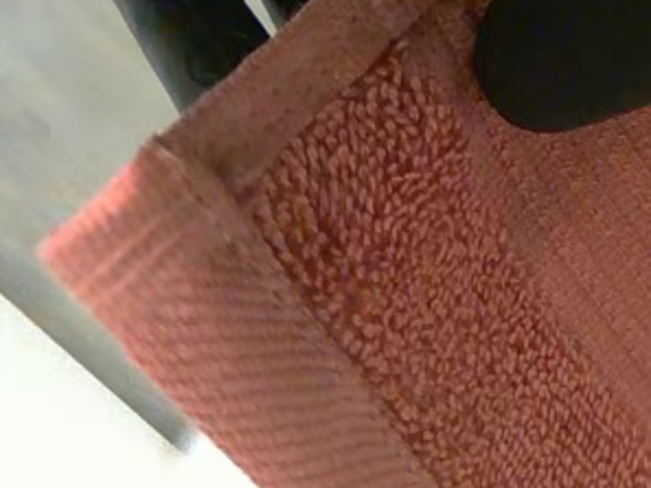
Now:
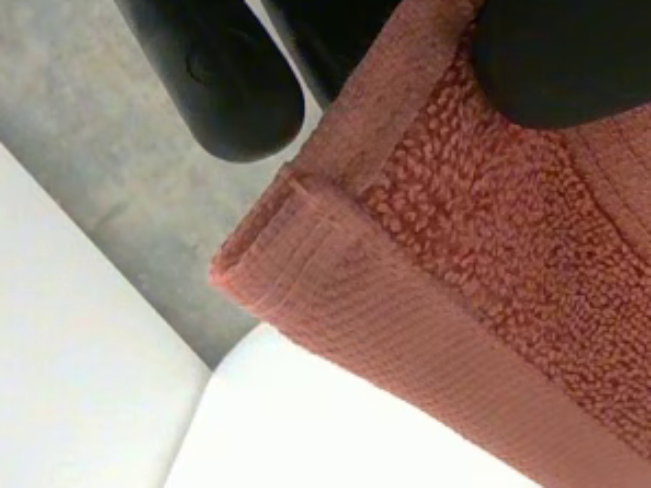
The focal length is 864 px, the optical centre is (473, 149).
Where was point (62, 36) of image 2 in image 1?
[28, 173]
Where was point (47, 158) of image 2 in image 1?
[17, 280]
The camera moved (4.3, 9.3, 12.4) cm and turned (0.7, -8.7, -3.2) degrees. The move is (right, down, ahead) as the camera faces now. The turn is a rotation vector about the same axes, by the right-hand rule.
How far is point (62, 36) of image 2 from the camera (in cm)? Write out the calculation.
Match in image 1: (28, 173)
Lens distortion: small
Corrected for the turn = (28, 173) rotated by (-0.7, 8.7, 3.2) degrees = (182, 162)
Parallax in y = 162 − 36 = 126 px
Pixels from centre = 162 − 149 = 13 px
Depth = (focal length × move down − pixels from centre × move ahead) / parallax = (864 × 9.3 − 13 × 12.4) / 126 = (8035.2 − 161.2) / 126 = 7874 / 126 = 62.5 cm
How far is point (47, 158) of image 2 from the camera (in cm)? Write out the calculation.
Match in image 1: (17, 280)
Lens distortion: small
Corrected for the turn = (17, 280) rotated by (-0.7, 8.7, 3.2) degrees = (166, 261)
Parallax in x = 166 − 47 = 119 px
Pixels from centre = 166 − 473 = -307 px
Depth = (focal length × move right − pixels from centre × move ahead) / parallax = (864 × 4.3 − (-307) × 12.4) / 119 = (3715.2 − (-3806.8)) / 119 = 7522 / 119 = 63.2 cm
